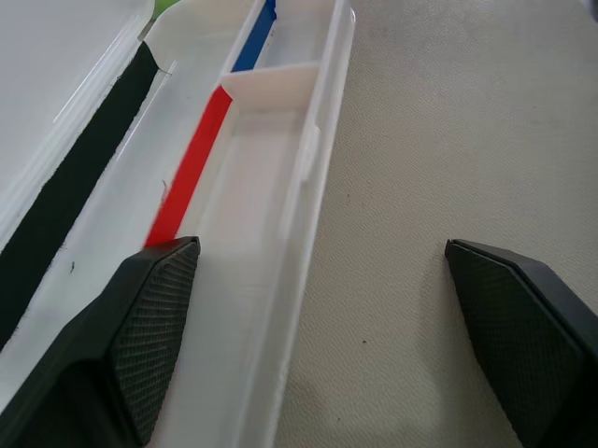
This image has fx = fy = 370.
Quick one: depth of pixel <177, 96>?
~15.1 cm.
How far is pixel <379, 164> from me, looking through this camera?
~12.2 cm.
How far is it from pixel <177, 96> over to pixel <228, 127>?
~3.9 cm.
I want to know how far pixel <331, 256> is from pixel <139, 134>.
~9.1 cm.
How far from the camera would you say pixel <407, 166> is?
~12.0 cm.
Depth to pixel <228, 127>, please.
~12.8 cm.
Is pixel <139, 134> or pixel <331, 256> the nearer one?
Pixel <331, 256>.
